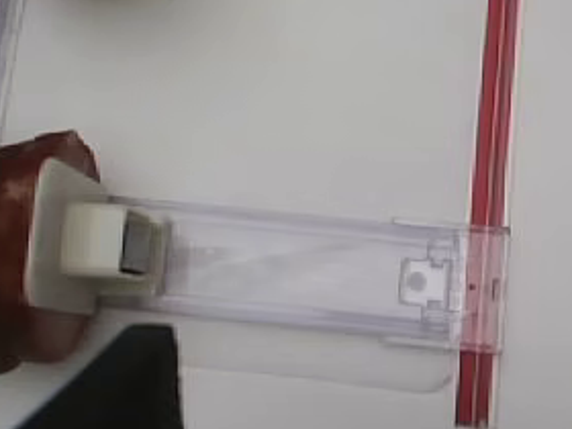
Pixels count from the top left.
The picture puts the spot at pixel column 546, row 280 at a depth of 30 cm.
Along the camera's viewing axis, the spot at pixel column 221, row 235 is 32 cm out.
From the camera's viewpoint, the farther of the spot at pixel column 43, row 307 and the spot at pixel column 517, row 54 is the spot at pixel column 517, row 54.
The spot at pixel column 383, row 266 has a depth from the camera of 31 cm.
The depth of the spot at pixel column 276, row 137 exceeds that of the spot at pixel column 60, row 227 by 4 cm.
